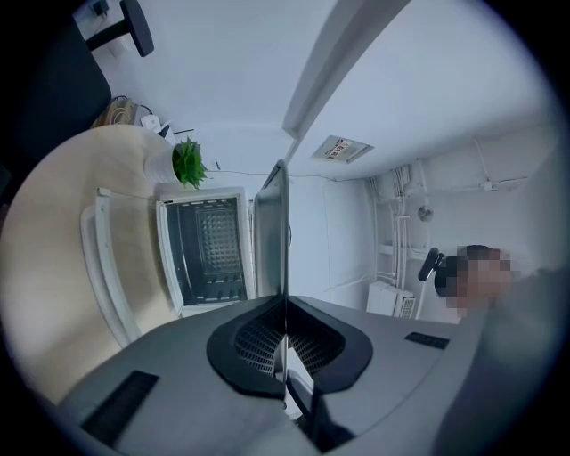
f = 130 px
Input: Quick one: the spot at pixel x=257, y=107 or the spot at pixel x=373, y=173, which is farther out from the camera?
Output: spot at pixel x=373, y=173
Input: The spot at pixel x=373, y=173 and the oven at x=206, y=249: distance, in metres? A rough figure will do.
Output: 2.4
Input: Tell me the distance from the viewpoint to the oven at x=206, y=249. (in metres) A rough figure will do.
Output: 0.6
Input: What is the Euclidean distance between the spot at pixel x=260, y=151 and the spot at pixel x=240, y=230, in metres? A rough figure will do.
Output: 1.2
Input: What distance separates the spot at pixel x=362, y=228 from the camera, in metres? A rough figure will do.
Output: 2.2
